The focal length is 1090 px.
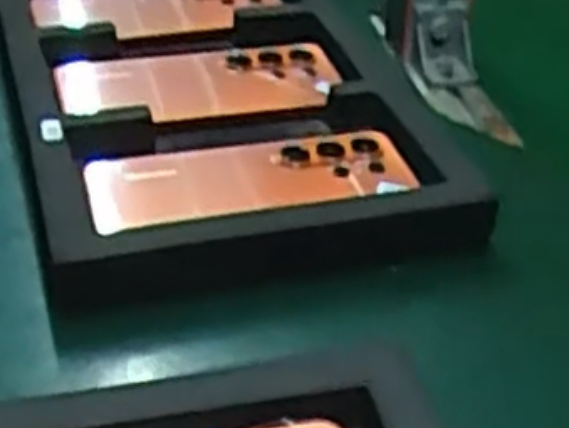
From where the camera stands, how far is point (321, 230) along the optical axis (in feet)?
1.75

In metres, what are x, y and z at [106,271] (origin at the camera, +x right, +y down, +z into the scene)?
(-0.083, 0.026, 0.503)

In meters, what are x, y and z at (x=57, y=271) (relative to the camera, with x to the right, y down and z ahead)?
(-0.103, 0.026, 0.493)

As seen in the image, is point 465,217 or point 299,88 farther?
point 299,88

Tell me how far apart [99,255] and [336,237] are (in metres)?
0.12

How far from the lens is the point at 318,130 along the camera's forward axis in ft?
2.03

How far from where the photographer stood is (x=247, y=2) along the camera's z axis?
0.74m

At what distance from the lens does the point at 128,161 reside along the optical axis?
0.58m

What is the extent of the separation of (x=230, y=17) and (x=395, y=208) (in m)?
0.24

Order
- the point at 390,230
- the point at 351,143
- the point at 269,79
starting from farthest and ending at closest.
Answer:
1. the point at 269,79
2. the point at 351,143
3. the point at 390,230

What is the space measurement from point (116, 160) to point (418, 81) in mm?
236

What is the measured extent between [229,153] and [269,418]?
236 millimetres

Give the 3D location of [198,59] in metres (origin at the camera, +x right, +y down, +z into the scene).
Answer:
(-0.052, -0.094, 0.671)

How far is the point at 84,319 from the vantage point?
19.77 inches

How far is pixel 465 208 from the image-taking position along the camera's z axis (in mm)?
540

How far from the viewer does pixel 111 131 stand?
588 millimetres

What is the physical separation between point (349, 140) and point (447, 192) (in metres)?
0.07

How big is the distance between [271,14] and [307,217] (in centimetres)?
22.6

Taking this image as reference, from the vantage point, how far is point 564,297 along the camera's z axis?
1253mm

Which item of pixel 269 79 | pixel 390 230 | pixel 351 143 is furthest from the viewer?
pixel 269 79

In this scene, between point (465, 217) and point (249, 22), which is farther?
point (249, 22)

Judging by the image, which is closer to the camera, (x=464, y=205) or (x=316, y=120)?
(x=464, y=205)

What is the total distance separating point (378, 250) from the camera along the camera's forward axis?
1.777ft
